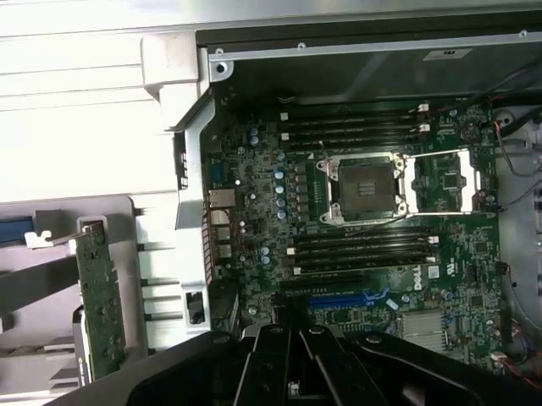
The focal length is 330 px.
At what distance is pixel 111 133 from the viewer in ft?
1.203

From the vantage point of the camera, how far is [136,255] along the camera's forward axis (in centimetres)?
36.9

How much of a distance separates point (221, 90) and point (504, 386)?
0.828 ft

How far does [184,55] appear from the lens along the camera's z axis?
0.199m

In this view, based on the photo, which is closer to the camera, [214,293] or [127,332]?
[214,293]

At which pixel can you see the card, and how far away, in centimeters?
(101,305), 31.2 centimeters

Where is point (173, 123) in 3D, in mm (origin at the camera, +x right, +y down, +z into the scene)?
(-60, -52, 204)

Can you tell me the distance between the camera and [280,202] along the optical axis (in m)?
0.346

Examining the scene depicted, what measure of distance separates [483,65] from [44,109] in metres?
0.435

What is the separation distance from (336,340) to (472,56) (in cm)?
25.0

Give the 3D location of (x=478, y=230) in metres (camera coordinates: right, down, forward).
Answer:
(0.225, 0.025, 0.358)

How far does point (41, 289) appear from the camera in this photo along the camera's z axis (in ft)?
0.970

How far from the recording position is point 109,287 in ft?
1.088

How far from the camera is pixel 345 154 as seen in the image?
1.155 feet

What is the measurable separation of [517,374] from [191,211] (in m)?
0.390

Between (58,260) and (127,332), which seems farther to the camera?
(127,332)

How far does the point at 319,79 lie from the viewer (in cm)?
27.0

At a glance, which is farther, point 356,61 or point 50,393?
point 50,393
